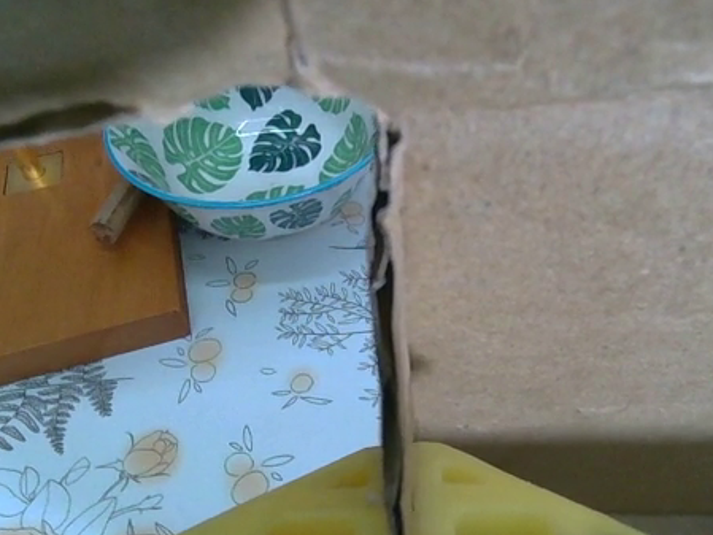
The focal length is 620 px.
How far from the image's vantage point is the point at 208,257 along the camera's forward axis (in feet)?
0.93

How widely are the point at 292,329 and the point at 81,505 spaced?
9.6 centimetres

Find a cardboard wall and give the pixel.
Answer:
(645, 237)

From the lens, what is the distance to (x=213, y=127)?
309 millimetres

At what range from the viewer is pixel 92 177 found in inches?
11.67

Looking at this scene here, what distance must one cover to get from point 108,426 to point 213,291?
6.8cm

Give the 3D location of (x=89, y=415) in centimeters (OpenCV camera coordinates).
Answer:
(-9.9, 5.5, 23.7)

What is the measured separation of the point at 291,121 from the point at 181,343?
12.7cm

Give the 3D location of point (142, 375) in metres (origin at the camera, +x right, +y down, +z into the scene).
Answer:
(-0.083, 0.042, 0.246)

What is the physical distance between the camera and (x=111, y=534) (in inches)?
8.21

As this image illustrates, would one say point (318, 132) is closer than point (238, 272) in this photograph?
No

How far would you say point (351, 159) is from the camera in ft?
0.95

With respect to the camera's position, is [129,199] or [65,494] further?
[129,199]

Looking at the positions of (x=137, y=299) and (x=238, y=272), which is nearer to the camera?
(x=137, y=299)

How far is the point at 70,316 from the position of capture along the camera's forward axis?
0.24 meters

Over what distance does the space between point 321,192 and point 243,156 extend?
9.2 cm

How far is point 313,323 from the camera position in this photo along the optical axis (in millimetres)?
257

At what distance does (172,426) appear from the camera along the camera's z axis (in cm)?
23.2
